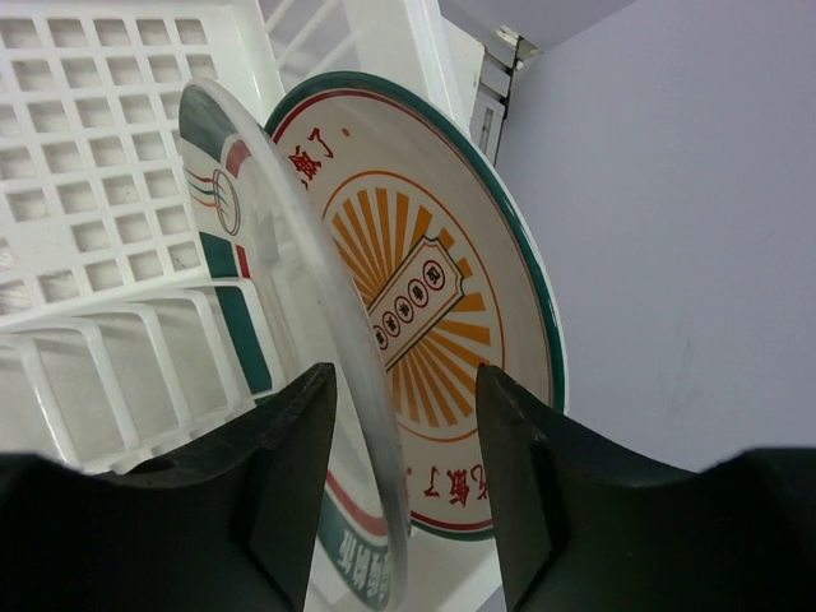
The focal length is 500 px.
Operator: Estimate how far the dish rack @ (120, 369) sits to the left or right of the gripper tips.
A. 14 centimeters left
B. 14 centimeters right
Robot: A
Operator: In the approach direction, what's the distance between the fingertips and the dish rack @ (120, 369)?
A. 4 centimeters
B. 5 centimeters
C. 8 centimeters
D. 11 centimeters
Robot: B
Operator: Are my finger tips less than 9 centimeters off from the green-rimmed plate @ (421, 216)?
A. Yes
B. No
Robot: A
